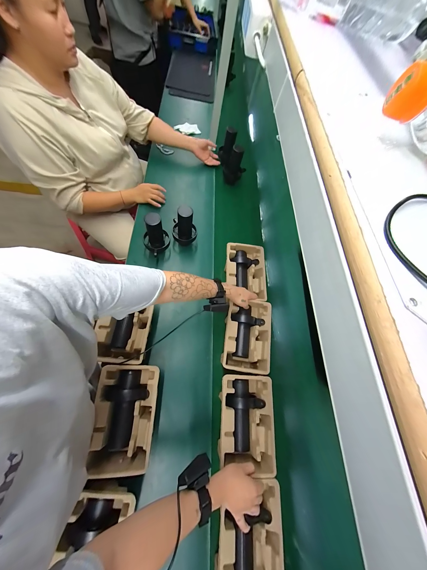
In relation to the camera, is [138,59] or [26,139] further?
[138,59]

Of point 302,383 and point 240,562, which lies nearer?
point 240,562

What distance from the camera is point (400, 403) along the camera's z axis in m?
0.091

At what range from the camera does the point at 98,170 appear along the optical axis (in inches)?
29.06

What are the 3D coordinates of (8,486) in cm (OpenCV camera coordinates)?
(-18.6, 18.2, 17.0)

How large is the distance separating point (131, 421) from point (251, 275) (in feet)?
1.867

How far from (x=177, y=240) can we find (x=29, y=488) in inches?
26.13

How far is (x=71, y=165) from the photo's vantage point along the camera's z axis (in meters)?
0.668

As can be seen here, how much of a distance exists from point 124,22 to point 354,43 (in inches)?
53.03

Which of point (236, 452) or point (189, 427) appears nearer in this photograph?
point (236, 452)

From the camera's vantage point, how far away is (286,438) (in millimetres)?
1020

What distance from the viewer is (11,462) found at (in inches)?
6.67

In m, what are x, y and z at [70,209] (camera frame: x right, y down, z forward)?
(-0.560, -0.296, 0.736)

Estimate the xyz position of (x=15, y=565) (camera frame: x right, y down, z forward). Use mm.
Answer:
(-181, 255, 171)

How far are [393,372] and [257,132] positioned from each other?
2.896 meters

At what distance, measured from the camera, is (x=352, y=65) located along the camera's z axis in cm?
32.1

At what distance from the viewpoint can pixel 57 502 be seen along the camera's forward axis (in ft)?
0.742

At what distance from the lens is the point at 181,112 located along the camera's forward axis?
1187mm

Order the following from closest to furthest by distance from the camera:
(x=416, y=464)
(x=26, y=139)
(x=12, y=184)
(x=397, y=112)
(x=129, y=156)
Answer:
(x=416, y=464), (x=397, y=112), (x=26, y=139), (x=129, y=156), (x=12, y=184)

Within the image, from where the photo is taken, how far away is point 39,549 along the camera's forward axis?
194 millimetres

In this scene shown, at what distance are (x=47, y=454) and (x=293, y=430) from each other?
3.927 feet

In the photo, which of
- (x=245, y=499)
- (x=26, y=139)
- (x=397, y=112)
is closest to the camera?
(x=397, y=112)

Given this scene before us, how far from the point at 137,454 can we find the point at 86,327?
0.425 metres
